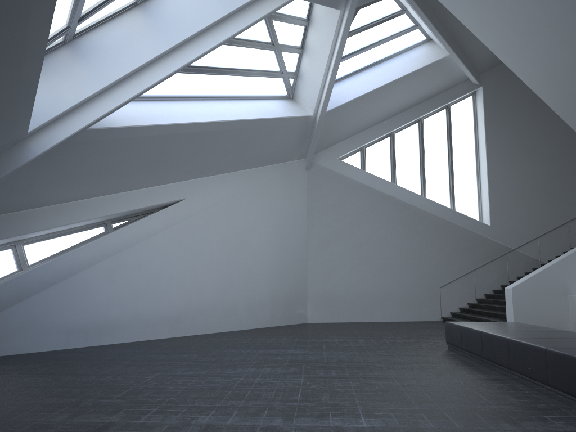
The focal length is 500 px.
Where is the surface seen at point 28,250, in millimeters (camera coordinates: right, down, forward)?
(-5533, 737, 10632)

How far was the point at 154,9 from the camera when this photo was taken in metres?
9.87

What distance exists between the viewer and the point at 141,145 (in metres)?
11.5

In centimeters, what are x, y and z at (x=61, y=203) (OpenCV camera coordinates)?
(-493, -26, 1086)

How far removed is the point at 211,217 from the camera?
14.2 metres

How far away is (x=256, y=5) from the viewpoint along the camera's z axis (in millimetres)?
10979

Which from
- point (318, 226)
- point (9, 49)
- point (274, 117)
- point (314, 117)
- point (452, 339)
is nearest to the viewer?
point (9, 49)

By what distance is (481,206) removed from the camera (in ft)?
67.5

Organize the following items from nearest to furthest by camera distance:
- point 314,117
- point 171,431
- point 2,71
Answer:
point 171,431 < point 2,71 < point 314,117

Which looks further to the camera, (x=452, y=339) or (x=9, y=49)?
(x=452, y=339)

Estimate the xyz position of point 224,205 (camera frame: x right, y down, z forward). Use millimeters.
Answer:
(-1860, -306, 14660)

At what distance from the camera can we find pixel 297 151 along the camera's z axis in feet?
57.8

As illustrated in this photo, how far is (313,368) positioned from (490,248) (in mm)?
14198

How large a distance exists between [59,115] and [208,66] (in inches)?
191

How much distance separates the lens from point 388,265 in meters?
18.8

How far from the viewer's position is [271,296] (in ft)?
53.1

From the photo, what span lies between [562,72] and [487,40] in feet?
6.95

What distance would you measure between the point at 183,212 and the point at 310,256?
6.20 m

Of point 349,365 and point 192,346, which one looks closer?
point 349,365

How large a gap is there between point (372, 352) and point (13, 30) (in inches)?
316

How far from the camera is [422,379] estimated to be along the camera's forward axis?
7.00 m

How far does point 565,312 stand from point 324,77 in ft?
31.1

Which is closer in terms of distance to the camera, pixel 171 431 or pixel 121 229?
pixel 171 431
